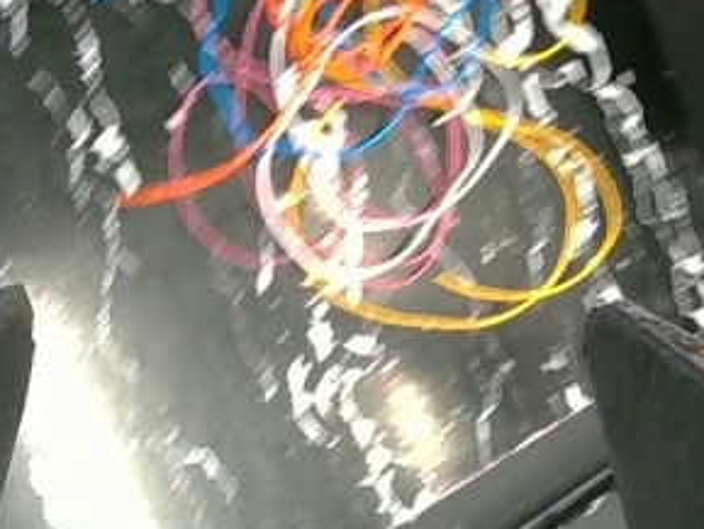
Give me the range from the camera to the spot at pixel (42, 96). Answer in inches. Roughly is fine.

Around 14 inches.

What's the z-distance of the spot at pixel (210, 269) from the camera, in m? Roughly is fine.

Roughly 0.39 meters from the viewpoint.

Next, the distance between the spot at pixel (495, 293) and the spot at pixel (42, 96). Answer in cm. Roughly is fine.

Estimated: 23 centimeters.

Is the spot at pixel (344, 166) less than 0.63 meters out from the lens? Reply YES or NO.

YES

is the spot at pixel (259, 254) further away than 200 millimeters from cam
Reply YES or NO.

YES

